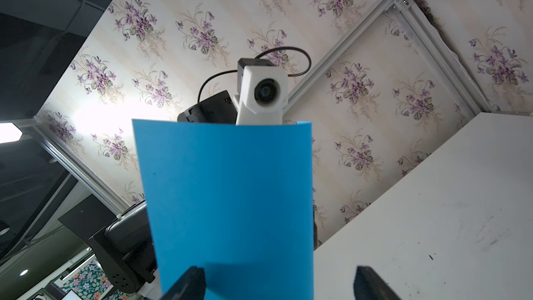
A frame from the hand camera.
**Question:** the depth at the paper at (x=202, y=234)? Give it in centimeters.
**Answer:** 9.1cm

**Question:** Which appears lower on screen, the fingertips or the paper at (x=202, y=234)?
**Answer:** the fingertips

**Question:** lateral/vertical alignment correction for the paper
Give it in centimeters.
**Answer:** left 3.1cm, then up 1.9cm

